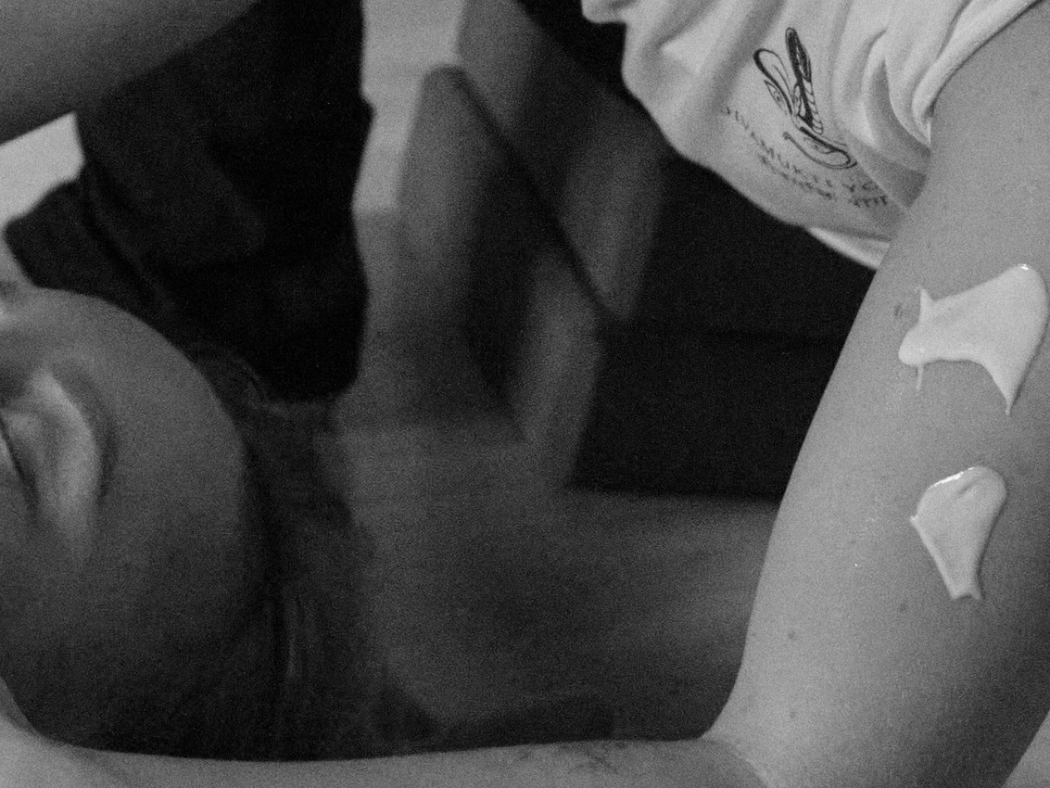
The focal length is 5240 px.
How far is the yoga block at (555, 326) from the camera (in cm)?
211.9
